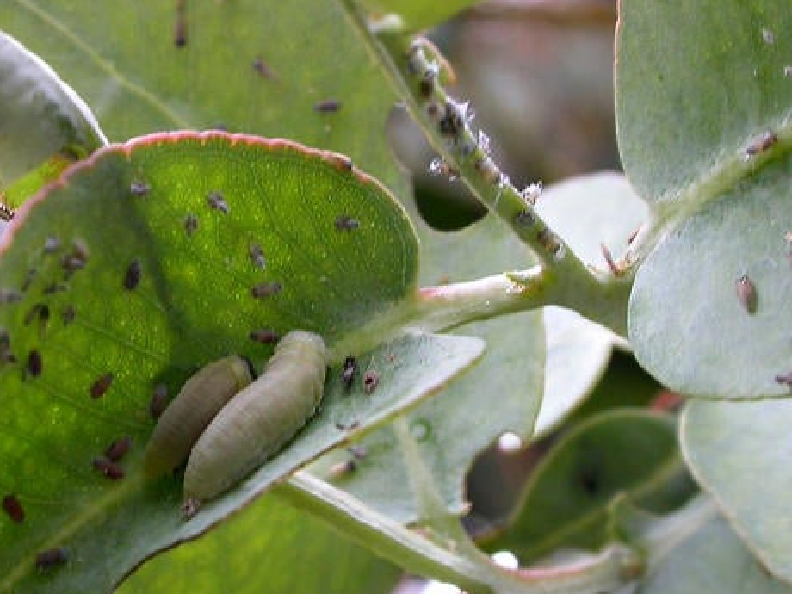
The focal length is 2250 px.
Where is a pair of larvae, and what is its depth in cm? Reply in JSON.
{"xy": [236, 417], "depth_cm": 14.1}
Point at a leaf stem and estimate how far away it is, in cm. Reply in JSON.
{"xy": [505, 195], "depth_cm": 14.1}
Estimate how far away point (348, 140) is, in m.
0.175
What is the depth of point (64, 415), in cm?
14.1
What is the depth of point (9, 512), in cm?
13.9
